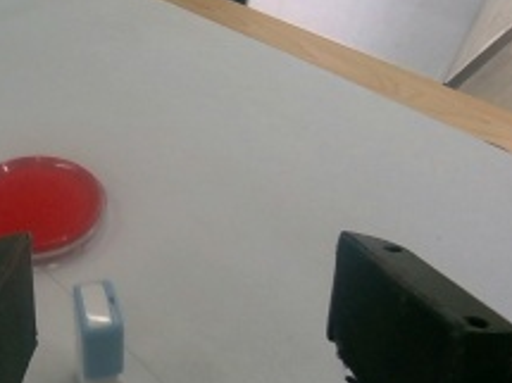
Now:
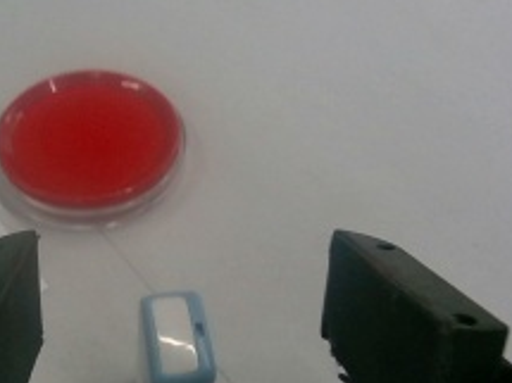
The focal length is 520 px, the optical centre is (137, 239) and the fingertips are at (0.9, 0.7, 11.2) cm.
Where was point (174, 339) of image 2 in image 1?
[97, 315]
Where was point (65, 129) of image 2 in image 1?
[15, 198]
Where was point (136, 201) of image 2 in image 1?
[71, 246]
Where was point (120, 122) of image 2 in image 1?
[57, 191]
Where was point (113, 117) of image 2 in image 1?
[51, 188]
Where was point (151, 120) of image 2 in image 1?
[80, 188]
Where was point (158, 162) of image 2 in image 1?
[86, 218]
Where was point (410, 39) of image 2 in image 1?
[272, 124]
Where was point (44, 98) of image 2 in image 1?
out of view
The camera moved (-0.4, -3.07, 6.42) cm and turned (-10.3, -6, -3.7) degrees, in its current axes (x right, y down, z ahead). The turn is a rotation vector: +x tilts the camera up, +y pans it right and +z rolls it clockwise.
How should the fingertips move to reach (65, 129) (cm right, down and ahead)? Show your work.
Match in image 1: (15, 198)
Lens distortion: small
Corrected for the turn = (15, 198) rotated by (10.3, 6, 3.7) degrees = (74, 97)
Disparity in y = 97 - 129 = -32 px
Pixels from centre = 97 - 239 = -142 px
Depth = (focal length × move down - pixels from centre × move ahead) / disparity = (520 × (-3.07) - (-142) × 6.42) / (-32) = (-1596.4 - (-911.64)) / (-32) = -684.76 / (-32) = 21.4 cm
Right of the camera = (x - centre x) × depth / focal length = (65 - 137) × 21.4 / 520 = -3.0 cm
Down from the camera = (y - centre y) × depth / focal length = (129 - 239) × 21.4 / 520 = -4.5 cm
From the fingertips = (right, down, depth) - fingertips = (-3.0, -4.5, 21.4) - (0.9, 0.7, 11.2) = (-3.9, -5.2, 10.2) cm
Between the fingers? no
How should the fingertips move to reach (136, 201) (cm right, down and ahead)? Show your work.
Match in image 1: (71, 246)
Lens distortion: small
Corrected for the turn = (71, 246) rotated by (10.3, 6, 3.7) degrees = (128, 149)
Disparity in y = 149 - 201 = -52 px
Pixels from centre = 149 - 239 = -90 px
Depth = (focal length × move down - pixels from centre × move ahead) / disparity = (520 × (-3.07) - (-90) × 6.42) / (-52) = (-1596.4 - (-577.8)) / (-52) = -1018.6 / (-52) = 19.6 cm
Right of the camera = (x - centre x) × depth / focal length = (136 - 137) × 19.6 / 520 = 0.0 cm
Down from the camera = (y - centre y) × depth / focal length = (201 - 239) × 19.6 / 520 = -1.4 cm
From the fingertips = (right, down, depth) - fingertips = (0.0, -1.4, 19.6) - (0.9, 0.7, 11.2) = (-0.9, -2.1, 8.4) cm
Between the fingers? no
